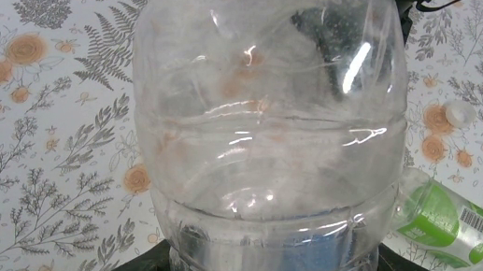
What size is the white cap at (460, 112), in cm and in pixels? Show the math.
True size ≈ 3.5 cm
Endpoints: (458, 100), (463, 127)
Size in the image = √((463 - 458)² + (127 - 100)²) = 27 px
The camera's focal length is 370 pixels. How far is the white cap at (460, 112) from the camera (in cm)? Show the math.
Distance from the camera = focal length · true size / size in the image = 370 · 3.5 / 27 = 48.0 cm
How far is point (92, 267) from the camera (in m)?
0.34
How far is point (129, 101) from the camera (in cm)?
40.3
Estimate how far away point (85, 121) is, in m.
0.39
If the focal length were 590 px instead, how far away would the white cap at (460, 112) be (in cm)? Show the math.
Distance from the camera = focal length · true size / size in the image = 590 · 3.5 / 27 = 76.5 cm
